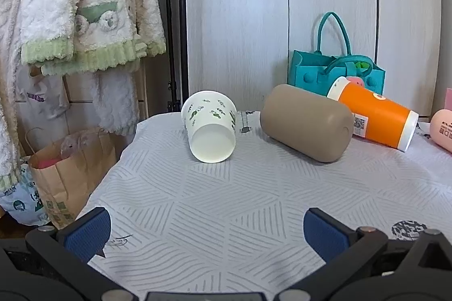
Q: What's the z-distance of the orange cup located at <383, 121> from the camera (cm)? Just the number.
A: 36.7
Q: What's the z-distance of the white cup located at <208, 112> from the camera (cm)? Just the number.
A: 35.4
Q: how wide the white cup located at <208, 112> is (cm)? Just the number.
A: 5.9
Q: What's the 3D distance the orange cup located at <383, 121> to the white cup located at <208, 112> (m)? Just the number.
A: 0.245
